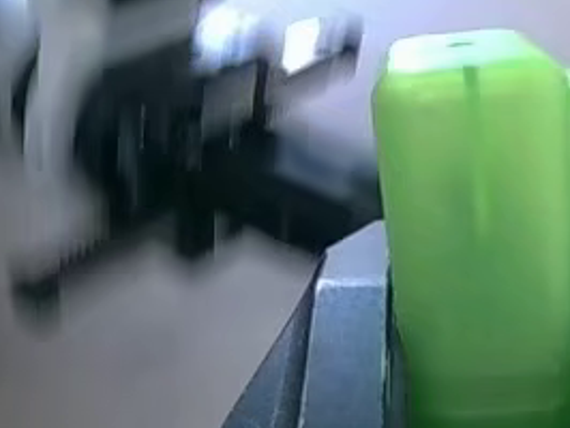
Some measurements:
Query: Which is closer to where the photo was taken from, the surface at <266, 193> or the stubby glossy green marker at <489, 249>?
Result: the stubby glossy green marker at <489, 249>
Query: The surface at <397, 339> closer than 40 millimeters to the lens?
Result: no
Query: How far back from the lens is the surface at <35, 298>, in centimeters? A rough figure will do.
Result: about 23 centimeters
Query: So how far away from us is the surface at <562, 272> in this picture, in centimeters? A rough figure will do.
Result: about 7 centimeters
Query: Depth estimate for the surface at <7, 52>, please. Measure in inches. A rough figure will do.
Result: about 9 inches
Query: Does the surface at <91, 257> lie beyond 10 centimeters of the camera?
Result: yes
